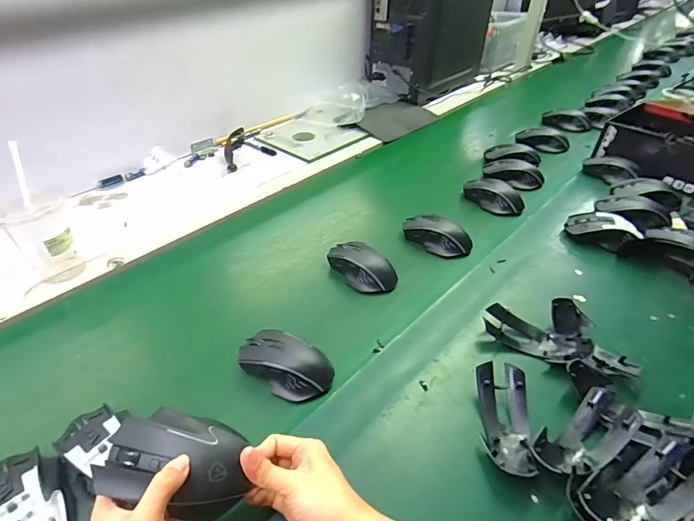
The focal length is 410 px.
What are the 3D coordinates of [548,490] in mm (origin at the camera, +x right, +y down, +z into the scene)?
(189, 216, 402)

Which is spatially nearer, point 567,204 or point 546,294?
point 546,294

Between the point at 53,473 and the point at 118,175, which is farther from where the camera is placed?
the point at 118,175

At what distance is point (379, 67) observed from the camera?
118.5cm

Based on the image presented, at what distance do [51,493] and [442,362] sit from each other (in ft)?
1.380

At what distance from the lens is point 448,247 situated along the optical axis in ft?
2.226

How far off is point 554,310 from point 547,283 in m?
0.083

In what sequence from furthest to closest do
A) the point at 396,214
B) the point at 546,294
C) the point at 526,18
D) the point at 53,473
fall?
the point at 526,18 → the point at 396,214 → the point at 546,294 → the point at 53,473

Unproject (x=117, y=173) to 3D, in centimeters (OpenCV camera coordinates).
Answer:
(-49.3, -18.7, 85.8)

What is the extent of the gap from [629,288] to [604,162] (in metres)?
0.324

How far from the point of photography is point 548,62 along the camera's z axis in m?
1.518

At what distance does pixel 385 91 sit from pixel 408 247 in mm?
642

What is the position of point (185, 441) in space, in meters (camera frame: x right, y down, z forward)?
(-0.129, 0.144, 0.321)

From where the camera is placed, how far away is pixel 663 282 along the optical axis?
0.653 meters

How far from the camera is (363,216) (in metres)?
0.775

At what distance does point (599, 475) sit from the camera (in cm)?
41.2

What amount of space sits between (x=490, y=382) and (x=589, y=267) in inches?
12.19

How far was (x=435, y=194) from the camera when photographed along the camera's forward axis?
2.802 ft

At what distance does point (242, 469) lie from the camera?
0.331 meters

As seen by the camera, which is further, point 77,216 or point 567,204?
point 567,204

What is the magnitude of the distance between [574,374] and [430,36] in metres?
0.920

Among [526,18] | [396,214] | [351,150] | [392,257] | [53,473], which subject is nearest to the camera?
[53,473]

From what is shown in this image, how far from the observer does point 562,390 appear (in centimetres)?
48.6
